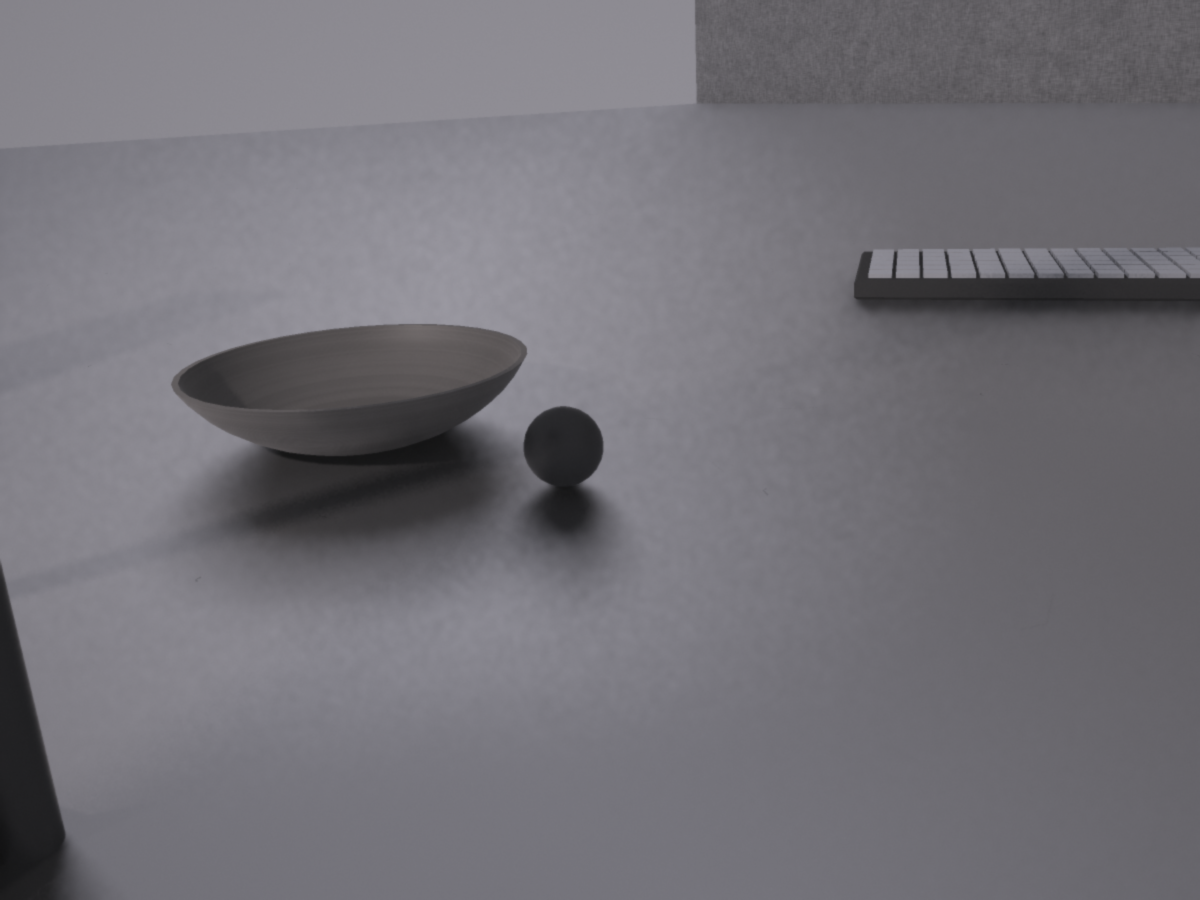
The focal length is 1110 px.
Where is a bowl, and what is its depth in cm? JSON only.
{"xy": [351, 382], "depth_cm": 59.8}
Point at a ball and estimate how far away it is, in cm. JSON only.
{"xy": [563, 446], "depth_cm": 44.2}
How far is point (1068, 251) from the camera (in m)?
0.845
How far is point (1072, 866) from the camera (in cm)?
23.3
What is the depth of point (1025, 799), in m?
0.254
